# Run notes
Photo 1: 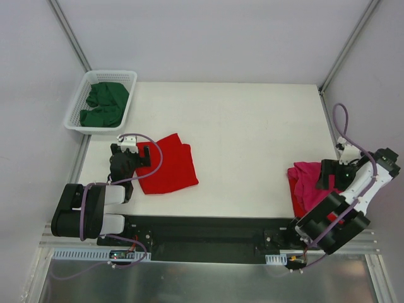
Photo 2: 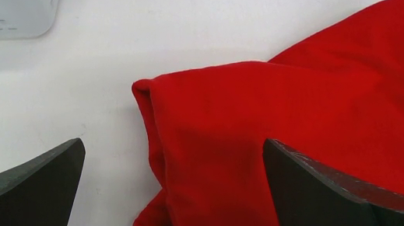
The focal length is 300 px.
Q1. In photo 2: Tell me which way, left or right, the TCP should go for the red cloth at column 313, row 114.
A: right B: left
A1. A

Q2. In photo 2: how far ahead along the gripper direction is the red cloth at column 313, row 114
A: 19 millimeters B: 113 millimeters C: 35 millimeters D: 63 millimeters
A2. C

